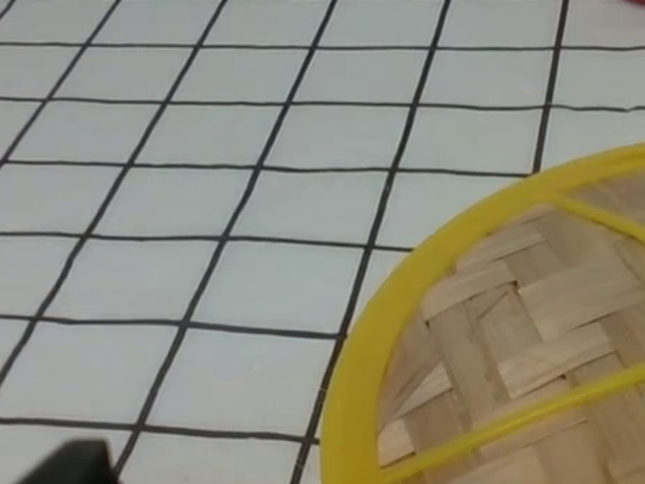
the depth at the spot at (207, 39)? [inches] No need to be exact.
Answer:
18 in
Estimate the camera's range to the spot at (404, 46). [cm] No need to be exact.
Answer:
44 cm
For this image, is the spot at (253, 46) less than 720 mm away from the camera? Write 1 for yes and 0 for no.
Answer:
1
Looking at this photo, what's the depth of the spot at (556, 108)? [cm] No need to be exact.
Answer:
40 cm
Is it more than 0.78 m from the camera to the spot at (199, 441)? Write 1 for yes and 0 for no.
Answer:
0
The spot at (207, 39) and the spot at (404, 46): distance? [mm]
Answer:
73 mm
